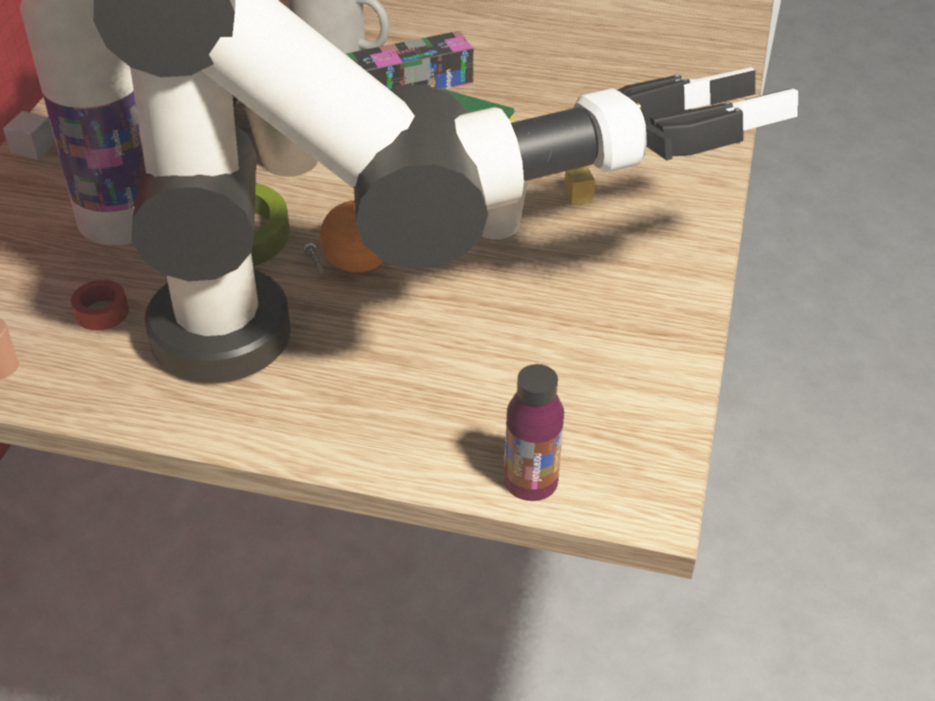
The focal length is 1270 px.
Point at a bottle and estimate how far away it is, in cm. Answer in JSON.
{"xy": [533, 434], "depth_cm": 94.1}
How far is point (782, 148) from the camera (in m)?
2.636
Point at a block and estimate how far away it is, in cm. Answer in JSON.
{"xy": [579, 185], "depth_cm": 124.9}
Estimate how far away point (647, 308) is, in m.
1.157
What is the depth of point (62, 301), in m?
1.158
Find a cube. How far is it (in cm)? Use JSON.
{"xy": [29, 135], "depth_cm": 129.2}
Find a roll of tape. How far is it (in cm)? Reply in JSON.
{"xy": [98, 295], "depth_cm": 115.3}
